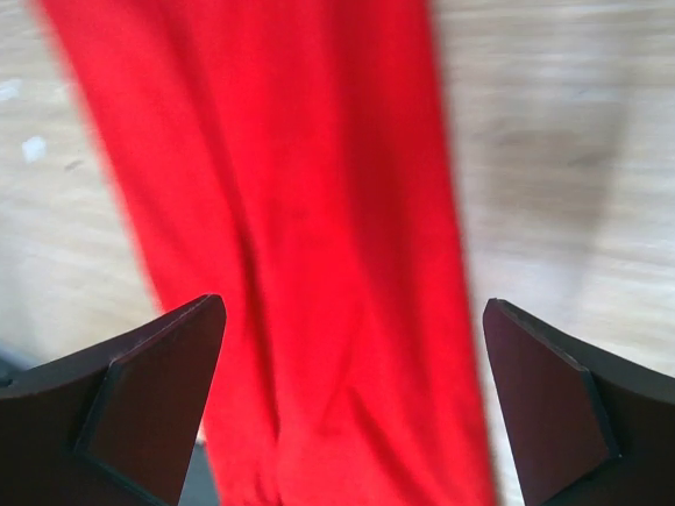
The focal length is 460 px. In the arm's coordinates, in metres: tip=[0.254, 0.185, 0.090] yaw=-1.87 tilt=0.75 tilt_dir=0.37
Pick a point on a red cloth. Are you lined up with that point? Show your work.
Red cloth: at (265, 105)
Going straight down, the gripper lands at: (433, 249)
Gap right in the picture ≈ -0.083 m
Gap up in the picture ≈ 0.063 m
Picture right, in the arm's axes = (cos(yaw), sin(yaw)) = (cos(-1.87), sin(-1.87)) = (-0.295, -0.956)
Picture up, in the arm's axes = (-sin(yaw), cos(yaw)) = (0.956, -0.295)
Move = gap right * picture right + gap up * picture up = -0.083 * (-0.295, -0.956) + 0.063 * (0.956, -0.295) = (0.085, 0.061) m
Goal = tip + move = (0.254, 0.185) + (0.085, 0.061) = (0.339, 0.246) m
Distance to move = sqrt(0.085^2 + 0.061^2) = 0.105 m
Lined up (within 0.02 m)? 0.105 >= 0.02, so no
